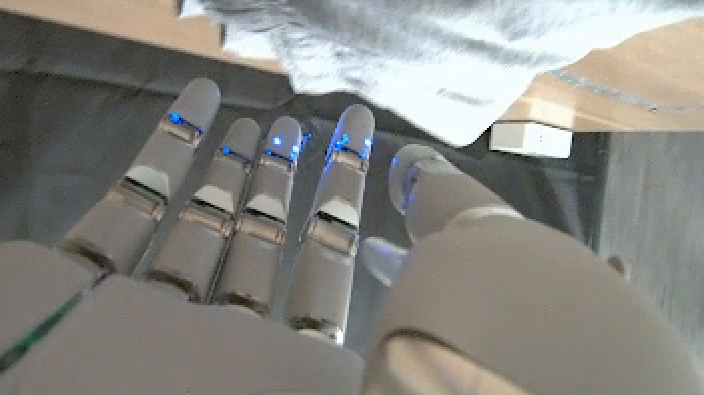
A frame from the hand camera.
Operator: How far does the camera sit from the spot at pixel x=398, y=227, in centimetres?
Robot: It's 75.0 centimetres away.
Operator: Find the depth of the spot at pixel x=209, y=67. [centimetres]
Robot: About 52.9 centimetres.
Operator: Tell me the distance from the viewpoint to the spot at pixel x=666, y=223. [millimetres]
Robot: The depth is 1810 millimetres.
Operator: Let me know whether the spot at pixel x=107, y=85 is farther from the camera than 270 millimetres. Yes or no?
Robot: Yes
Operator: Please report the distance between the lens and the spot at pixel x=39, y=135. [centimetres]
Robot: The spot at pixel x=39, y=135 sits about 41.5 centimetres away.
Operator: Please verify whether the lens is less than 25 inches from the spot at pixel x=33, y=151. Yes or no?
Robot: Yes
